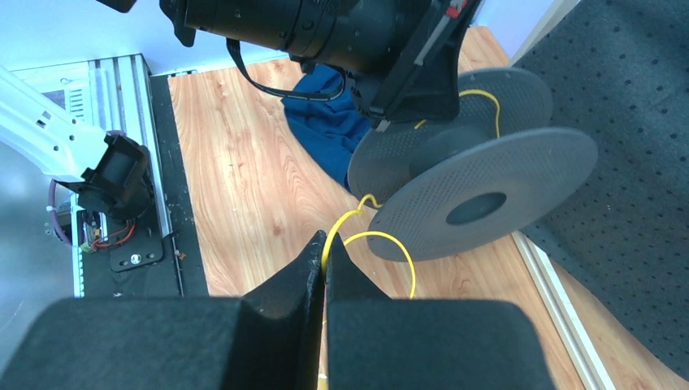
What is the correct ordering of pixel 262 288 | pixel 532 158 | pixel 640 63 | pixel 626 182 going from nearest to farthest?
pixel 262 288 → pixel 532 158 → pixel 640 63 → pixel 626 182

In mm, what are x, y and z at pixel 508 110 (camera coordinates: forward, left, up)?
(291, -140, 70)

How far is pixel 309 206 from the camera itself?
1.850ft

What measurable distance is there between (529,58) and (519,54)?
0.145 meters

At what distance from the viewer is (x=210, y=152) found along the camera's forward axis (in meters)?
0.586

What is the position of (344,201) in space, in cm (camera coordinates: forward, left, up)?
(57.6, -0.6, -1.3)

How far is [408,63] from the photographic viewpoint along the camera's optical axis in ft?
0.621

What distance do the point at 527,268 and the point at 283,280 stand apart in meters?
0.572

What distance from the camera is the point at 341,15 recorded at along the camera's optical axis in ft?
0.557

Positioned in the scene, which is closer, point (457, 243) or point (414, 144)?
point (414, 144)

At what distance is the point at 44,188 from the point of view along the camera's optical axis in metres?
0.524

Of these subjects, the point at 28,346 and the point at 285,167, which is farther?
the point at 285,167

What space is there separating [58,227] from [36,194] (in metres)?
0.071

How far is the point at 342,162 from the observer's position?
22.49 inches

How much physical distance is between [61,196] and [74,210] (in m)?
0.037

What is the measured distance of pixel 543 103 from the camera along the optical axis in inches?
11.44

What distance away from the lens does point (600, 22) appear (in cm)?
28.7
